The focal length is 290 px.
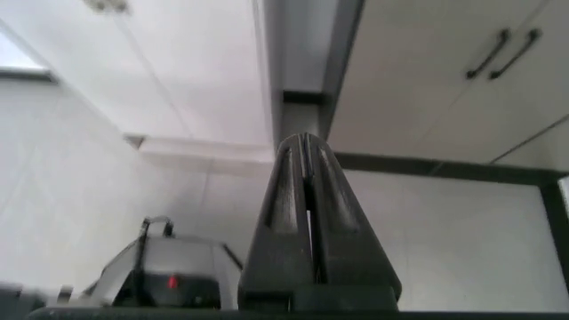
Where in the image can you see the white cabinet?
(178, 72)

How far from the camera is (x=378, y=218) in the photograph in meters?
1.065
